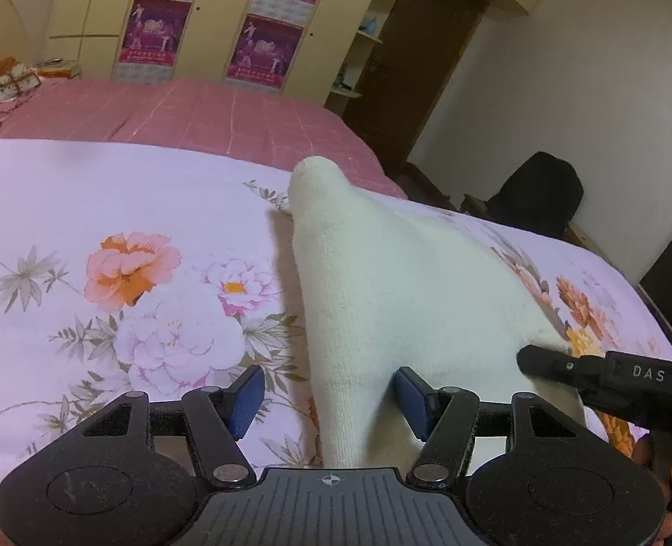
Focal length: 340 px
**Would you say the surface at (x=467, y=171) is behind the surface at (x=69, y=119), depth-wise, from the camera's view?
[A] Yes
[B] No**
A

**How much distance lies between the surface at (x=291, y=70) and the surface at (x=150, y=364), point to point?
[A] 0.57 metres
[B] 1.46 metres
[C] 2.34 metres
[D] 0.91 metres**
C

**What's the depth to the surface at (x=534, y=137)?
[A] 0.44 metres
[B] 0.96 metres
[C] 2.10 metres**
C

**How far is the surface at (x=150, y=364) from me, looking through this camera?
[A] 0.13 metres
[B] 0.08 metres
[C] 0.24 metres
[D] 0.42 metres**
A

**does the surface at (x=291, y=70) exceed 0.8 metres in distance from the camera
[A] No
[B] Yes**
B

